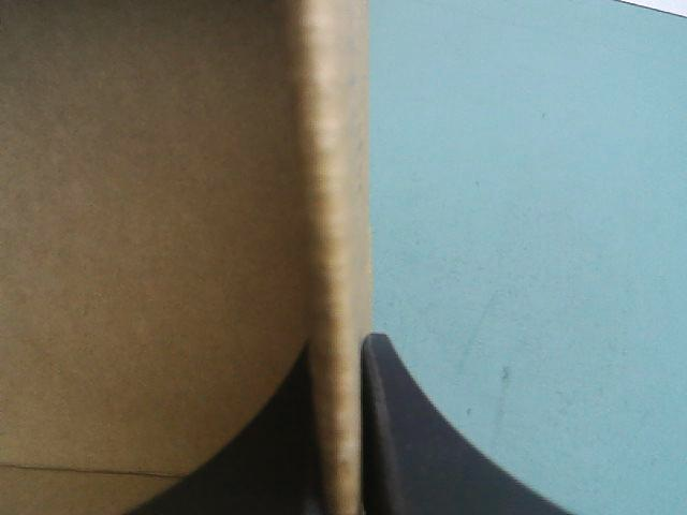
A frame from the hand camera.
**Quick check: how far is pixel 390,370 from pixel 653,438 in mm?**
About 360 millimeters, straight-line.

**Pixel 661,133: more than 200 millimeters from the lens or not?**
Yes

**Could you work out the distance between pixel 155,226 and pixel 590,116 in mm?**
Approximately 394 millimeters.

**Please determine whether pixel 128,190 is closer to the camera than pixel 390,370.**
No

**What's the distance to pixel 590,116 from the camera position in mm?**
Estimated at 451 millimeters.

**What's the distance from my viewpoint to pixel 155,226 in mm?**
The camera is 186 millimeters from pixel 155,226.

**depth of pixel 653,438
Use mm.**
Depth: 370 millimeters.

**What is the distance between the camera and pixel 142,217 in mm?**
The camera is 186 millimeters from pixel 142,217.

